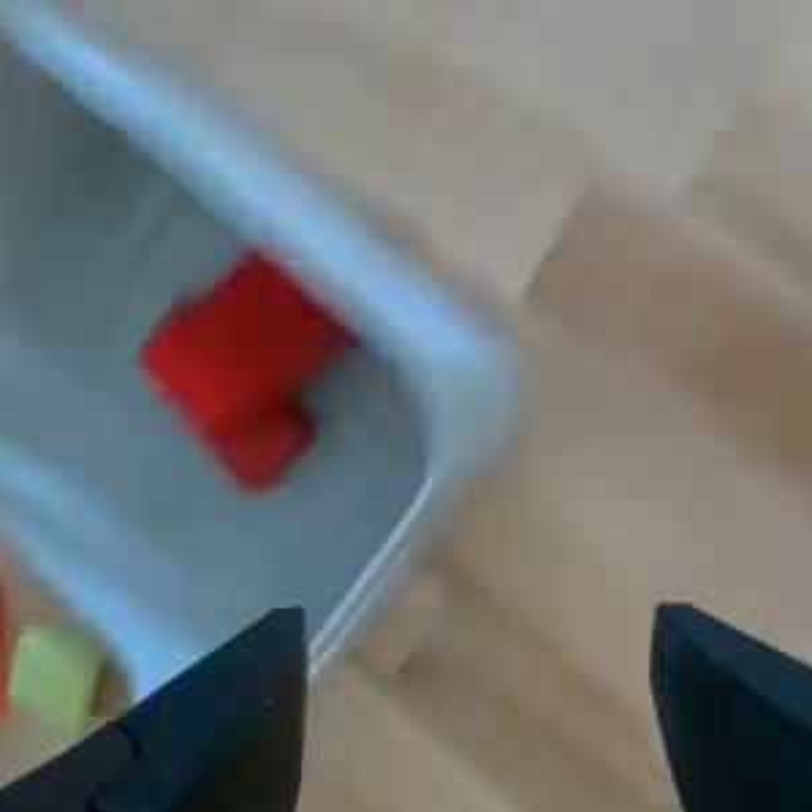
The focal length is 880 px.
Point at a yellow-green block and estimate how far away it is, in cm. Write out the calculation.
Position in the image: (58, 666)
Endpoints: (41, 715), (67, 636)
Size in the image = √((67 − 41)² + (715 − 636)²) = 83 px
Real size ≈ 3.2 cm
Distance = focal length × real size ÷ size in the image = 880 × 3.2 ÷ 83 = 33.9 cm
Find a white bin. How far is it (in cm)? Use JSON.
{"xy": [101, 194], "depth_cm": 30.0}
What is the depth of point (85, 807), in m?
0.06
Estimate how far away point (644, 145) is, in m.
0.23
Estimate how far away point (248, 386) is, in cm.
24.4
